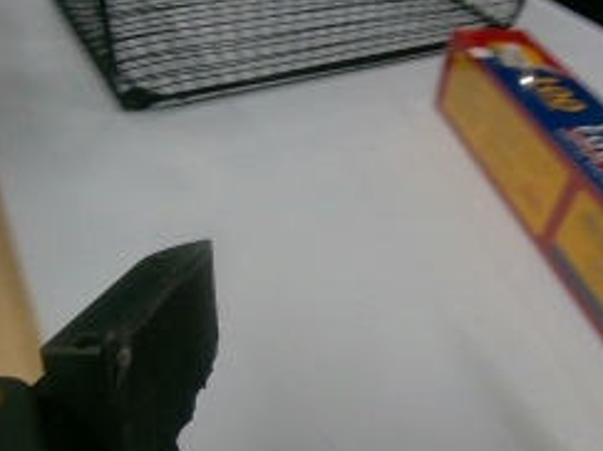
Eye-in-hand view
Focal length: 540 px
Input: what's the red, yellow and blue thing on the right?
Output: a printed cardboard box
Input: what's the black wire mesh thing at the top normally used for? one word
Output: Storage
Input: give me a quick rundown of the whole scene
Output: A pale, mostly clear surface with a black wire basket at the top and a colourful cardboard box on the right, both cut off by the frame. A dark gripper finger pokes in at the lower left, and there's a strip of tan along the left edge. The image is a bit blurry.
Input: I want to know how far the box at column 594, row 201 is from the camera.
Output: 21.9 centimeters
